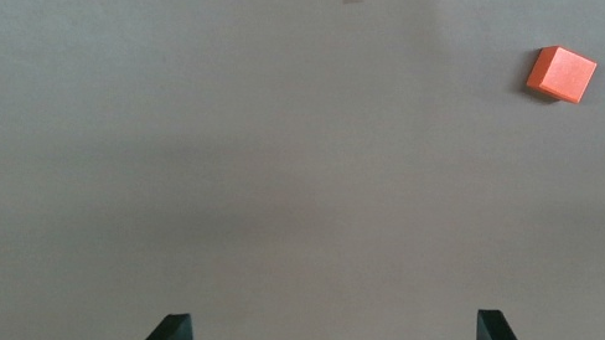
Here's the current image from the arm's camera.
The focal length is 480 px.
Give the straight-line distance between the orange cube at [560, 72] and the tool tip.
44.4 centimetres

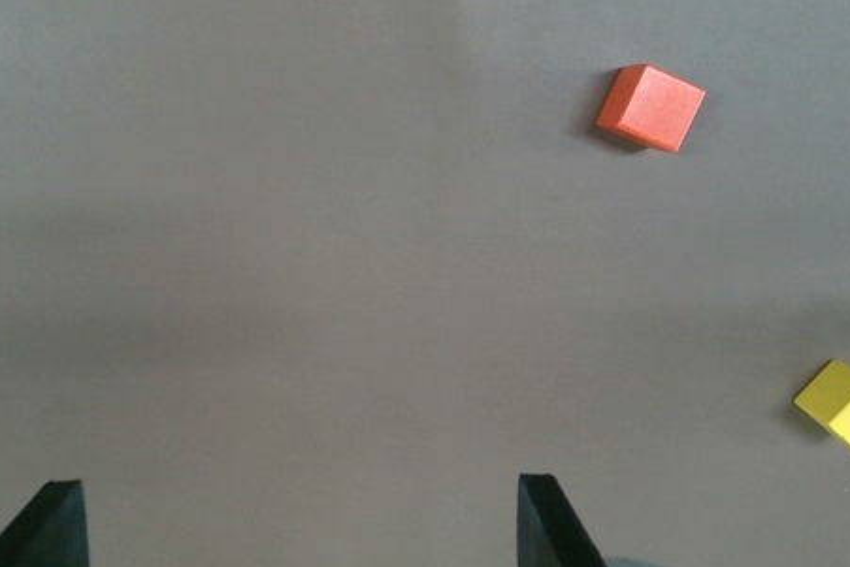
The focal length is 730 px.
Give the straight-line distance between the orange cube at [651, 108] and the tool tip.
44.1 centimetres

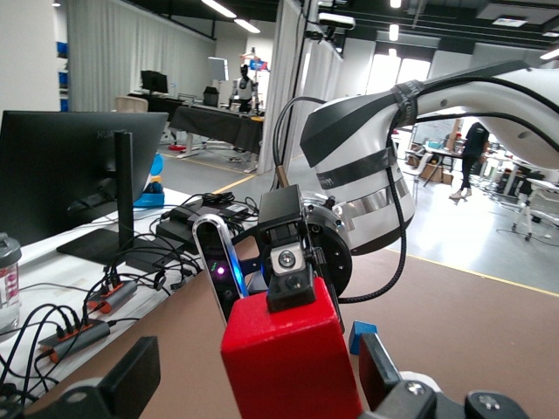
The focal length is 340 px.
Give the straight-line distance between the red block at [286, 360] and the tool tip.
2.8 centimetres

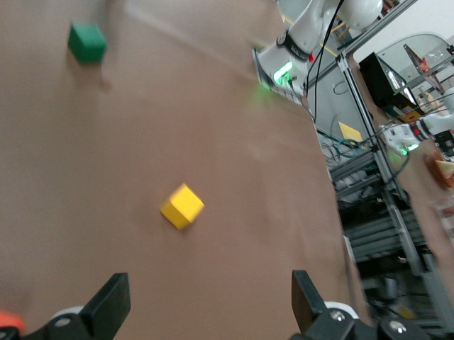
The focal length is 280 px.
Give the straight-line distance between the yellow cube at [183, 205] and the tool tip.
33.5 centimetres

